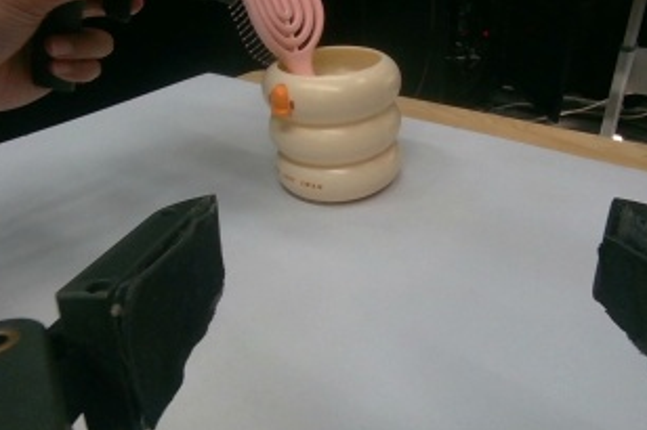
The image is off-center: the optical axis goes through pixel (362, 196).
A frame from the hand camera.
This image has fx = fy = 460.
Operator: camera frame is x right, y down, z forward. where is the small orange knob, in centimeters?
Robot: (-5.5, -6.4, 30.7)
